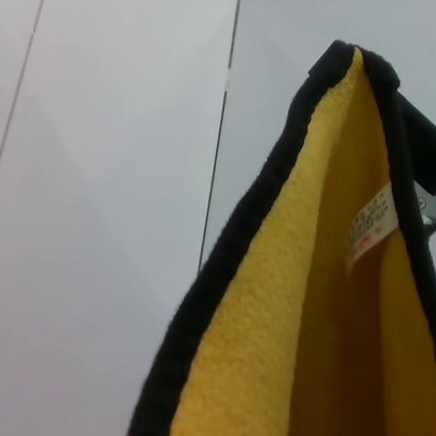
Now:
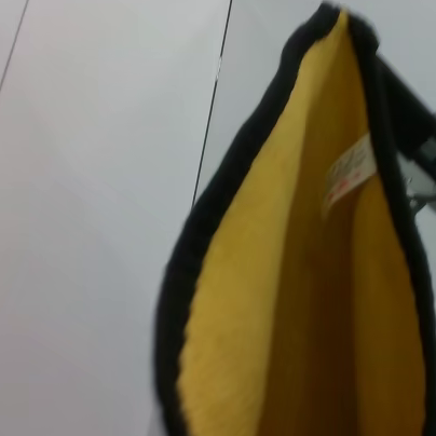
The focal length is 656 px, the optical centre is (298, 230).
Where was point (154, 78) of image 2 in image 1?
[163, 92]
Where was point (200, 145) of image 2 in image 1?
[210, 157]
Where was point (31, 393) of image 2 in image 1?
[49, 412]
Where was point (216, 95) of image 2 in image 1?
[226, 107]
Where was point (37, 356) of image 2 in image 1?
[54, 375]
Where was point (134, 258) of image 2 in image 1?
[148, 273]
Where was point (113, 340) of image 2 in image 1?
[129, 356]
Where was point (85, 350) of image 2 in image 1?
[102, 367]
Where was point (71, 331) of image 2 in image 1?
[88, 349]
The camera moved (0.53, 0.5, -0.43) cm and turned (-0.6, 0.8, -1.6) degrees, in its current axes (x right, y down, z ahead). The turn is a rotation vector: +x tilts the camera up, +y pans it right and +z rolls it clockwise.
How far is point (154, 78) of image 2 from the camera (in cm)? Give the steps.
Match in image 1: (163, 92)
Lens distortion: small
With the camera's turn undone = (163, 92) rotated by (0.6, -0.8, 1.6) degrees = (157, 81)
Parallax in x = 157 − 154 = 3 px, too small to triangulate
Estimated depth ≈ 91.7 cm
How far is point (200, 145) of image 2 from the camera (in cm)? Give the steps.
Match in image 1: (210, 157)
Lens distortion: small
With the camera's turn undone = (210, 157) rotated by (0.6, -0.8, 1.6) degrees = (203, 147)
Parallax in x = 203 − 200 = 3 px, too small to triangulate
Estimated depth ≈ 103.4 cm
